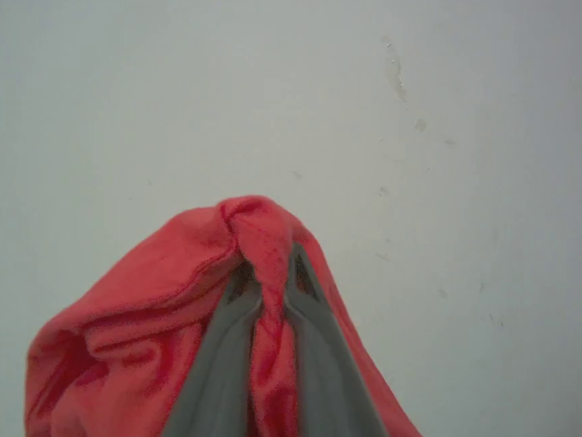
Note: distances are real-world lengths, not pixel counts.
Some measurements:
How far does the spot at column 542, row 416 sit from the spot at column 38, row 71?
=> ~88.8 cm
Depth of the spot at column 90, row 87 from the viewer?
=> ~42.0 cm
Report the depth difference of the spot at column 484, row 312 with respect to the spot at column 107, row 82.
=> ~6.9 cm
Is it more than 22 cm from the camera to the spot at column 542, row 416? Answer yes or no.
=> yes
